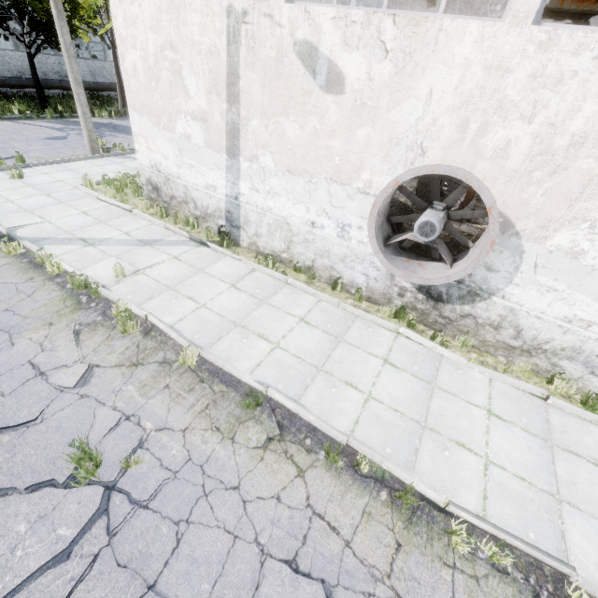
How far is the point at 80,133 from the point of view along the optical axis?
16766 millimetres

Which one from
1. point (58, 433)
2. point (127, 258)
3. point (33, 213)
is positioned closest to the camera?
point (58, 433)

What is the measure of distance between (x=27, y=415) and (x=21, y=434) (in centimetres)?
26

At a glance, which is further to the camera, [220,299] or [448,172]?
[220,299]

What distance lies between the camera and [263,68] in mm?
6258

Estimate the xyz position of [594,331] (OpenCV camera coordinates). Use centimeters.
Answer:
(544, 59, 550)

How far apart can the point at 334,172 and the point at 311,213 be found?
1118mm

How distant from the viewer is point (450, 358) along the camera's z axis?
20.9 ft

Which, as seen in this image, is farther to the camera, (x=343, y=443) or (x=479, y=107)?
(x=479, y=107)

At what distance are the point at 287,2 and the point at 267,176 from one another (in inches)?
124

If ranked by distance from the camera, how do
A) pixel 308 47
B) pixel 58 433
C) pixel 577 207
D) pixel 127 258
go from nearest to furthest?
1. pixel 58 433
2. pixel 577 207
3. pixel 308 47
4. pixel 127 258

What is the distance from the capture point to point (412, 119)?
5.37 m

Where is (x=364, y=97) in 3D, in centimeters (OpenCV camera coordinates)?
(123, -376, 558)

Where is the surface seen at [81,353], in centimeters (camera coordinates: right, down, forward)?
(-383, 96, 527)

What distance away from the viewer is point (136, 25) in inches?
286

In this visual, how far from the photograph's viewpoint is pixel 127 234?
8734 millimetres

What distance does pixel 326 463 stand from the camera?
14.3ft

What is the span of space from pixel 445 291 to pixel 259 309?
4.14 meters

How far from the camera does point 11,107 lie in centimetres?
1875

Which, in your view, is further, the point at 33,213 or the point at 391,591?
the point at 33,213

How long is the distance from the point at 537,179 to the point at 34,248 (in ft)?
35.1

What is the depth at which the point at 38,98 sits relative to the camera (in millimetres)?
19141

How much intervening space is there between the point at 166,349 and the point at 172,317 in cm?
92
